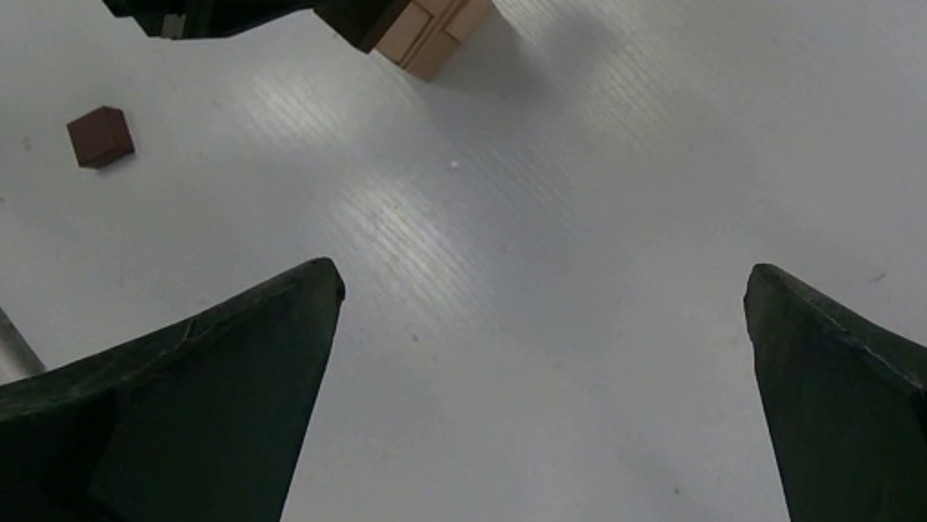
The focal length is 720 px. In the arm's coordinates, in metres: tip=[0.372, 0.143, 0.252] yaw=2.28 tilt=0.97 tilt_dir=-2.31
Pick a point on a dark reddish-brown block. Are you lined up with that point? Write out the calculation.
Dark reddish-brown block: at (100, 137)
Spot straight below the gripper: (638, 259)
Gap right in the picture ≈ -0.328 m
Gap up in the picture ≈ 0.074 m
Picture right, in the arm's axes = (cos(yaw), sin(yaw)) = (cos(2.28), sin(2.28)) = (-0.651, 0.759)
Picture up, in the arm's axes = (-sin(yaw), cos(yaw)) = (-0.759, -0.651)
Move = gap right × picture right + gap up × picture up = -0.328 × (-0.651, 0.759) + 0.074 × (-0.759, -0.651) = (0.157, -0.297) m
Target = tip + move = (0.372, 0.143) + (0.157, -0.297) = (0.529, -0.154) m
Length of the move = √(0.157² + (-0.297)²) = 0.336 m
Lined up (within 0.02 m)? 0.336 ≥ 0.02, so no
